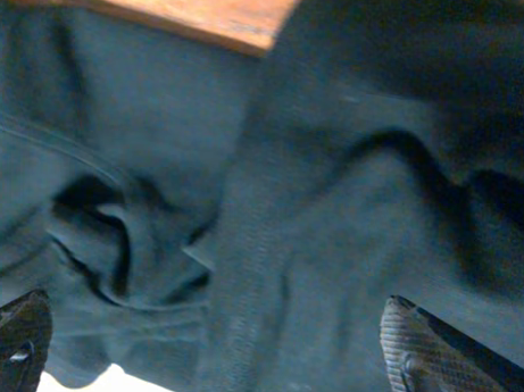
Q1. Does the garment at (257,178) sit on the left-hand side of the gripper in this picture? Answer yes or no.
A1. no

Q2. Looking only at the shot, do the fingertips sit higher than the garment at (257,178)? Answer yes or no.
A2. no

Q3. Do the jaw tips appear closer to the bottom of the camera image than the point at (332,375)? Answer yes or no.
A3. no

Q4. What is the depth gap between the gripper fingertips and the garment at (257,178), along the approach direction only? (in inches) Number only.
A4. 2.5

